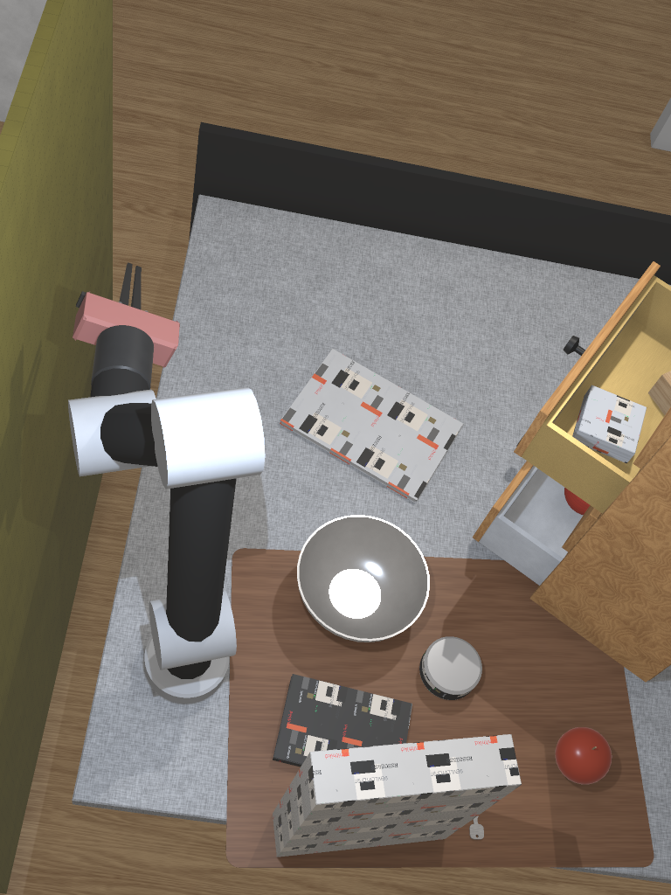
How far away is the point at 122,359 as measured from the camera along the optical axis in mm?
1289

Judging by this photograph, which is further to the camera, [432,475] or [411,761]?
[432,475]

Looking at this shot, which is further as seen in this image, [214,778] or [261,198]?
[261,198]

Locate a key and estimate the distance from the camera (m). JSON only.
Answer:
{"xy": [476, 829], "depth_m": 1.477}

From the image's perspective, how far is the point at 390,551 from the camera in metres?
1.628

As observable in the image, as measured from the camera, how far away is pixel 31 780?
2.262 meters

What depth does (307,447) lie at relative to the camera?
5.670 ft

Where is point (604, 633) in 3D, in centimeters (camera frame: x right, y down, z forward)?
(39.3, 27.1, 160.6)

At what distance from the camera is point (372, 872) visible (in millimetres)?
2317

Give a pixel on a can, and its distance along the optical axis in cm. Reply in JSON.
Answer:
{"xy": [450, 668], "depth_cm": 154.9}

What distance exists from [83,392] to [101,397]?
833mm

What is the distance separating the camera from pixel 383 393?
179.0 cm

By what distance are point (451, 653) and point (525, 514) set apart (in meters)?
0.278

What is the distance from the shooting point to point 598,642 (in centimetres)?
163.2

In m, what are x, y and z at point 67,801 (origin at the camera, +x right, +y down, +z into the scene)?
(-0.556, 0.735, 2.280)

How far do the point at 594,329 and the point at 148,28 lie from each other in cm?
213.0

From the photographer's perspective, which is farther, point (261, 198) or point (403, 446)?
point (261, 198)

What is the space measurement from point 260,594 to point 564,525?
0.493 m

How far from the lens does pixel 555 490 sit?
5.736 feet
